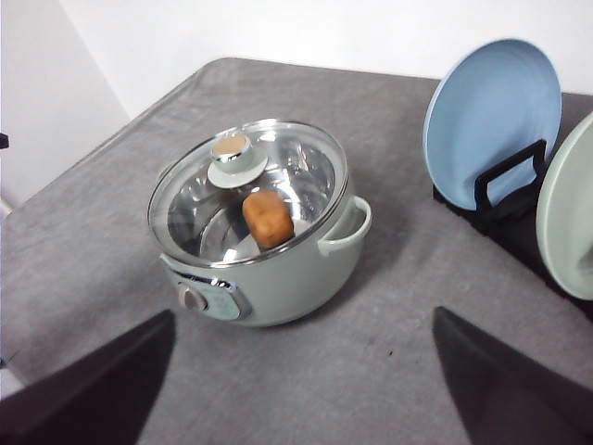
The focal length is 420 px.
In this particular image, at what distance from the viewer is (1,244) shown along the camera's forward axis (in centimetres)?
75.3

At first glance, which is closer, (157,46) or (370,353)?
(370,353)

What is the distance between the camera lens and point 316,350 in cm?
47.2

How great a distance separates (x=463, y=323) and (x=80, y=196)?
83.5 centimetres

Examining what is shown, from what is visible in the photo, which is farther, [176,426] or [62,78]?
[62,78]

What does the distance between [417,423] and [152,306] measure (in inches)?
14.52

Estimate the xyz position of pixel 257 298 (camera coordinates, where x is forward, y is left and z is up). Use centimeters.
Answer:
(43.6, 4.9, -8.1)

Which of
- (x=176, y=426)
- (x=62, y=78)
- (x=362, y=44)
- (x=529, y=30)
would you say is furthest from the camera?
(x=62, y=78)

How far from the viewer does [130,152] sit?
87.2 centimetres

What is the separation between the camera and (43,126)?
4.381ft

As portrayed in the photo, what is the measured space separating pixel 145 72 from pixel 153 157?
25.38 inches

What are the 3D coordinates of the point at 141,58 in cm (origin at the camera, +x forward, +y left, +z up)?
(130.0, 50.2, 50.1)

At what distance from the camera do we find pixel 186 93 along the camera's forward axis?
0.998m

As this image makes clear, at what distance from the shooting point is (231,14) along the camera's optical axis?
979mm

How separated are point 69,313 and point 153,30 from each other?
0.879 metres

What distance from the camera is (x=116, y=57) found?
1.376 meters

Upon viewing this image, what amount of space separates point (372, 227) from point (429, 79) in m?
0.381

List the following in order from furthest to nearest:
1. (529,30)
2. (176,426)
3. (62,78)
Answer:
(62,78)
(529,30)
(176,426)

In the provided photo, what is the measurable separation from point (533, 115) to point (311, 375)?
0.417 meters

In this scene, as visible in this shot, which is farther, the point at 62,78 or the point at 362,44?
the point at 62,78

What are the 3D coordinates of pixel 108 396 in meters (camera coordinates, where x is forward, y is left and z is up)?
(0.088, 0.041, -0.036)

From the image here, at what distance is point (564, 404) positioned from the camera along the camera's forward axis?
0.075 m

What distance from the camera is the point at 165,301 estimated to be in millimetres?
575
